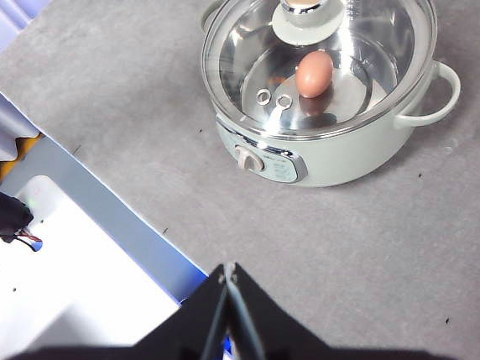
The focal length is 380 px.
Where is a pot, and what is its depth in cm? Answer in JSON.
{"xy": [348, 159], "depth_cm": 39.6}
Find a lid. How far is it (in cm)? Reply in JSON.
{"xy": [373, 68], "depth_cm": 46.3}
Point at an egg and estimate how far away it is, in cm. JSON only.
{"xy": [315, 75], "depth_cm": 44.0}
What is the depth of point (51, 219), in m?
0.571
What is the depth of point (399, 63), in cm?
40.8
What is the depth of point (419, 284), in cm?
41.1
